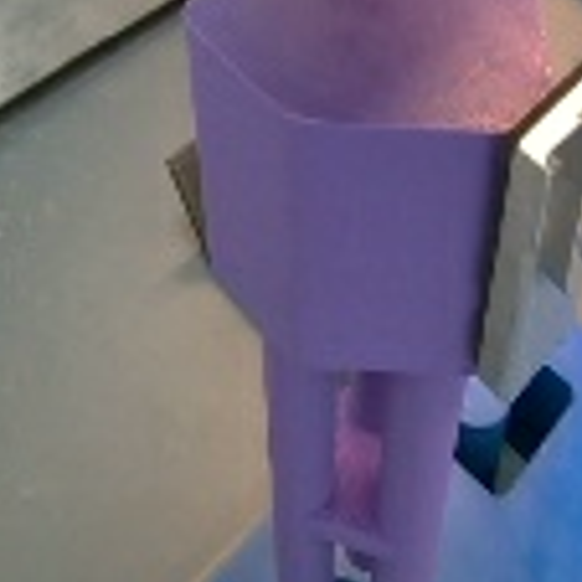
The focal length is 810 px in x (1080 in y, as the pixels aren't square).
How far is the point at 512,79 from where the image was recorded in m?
0.13

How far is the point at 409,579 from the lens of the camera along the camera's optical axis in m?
0.20

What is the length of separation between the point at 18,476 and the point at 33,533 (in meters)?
0.02

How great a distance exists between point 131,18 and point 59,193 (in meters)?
0.11

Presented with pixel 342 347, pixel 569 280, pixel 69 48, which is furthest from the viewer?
pixel 69 48

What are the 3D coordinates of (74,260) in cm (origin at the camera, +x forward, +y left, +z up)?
(41.8, 10.8, 1.1)

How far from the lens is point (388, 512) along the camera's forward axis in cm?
19.0

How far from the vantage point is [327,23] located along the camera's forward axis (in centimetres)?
14.3

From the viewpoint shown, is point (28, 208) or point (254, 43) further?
point (28, 208)

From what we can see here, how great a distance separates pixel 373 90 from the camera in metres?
0.13

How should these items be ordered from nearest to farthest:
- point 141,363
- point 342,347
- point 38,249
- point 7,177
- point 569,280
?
point 569,280 < point 342,347 < point 141,363 < point 38,249 < point 7,177

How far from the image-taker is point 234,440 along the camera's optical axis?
356mm

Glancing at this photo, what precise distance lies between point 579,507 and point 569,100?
0.18 metres

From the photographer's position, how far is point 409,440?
174mm

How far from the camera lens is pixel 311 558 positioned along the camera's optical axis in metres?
0.21

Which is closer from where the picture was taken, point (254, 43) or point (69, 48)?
point (254, 43)

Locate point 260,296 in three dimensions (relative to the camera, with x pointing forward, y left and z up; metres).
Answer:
(0.157, 0.006, -0.001)

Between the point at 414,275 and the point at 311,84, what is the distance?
3.1cm

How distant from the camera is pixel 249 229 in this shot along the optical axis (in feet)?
0.50

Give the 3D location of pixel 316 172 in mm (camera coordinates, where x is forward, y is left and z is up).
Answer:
(136, -5, 15)

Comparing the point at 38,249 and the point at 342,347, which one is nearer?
the point at 342,347

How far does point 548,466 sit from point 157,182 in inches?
9.75

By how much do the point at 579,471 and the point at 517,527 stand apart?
3.0cm
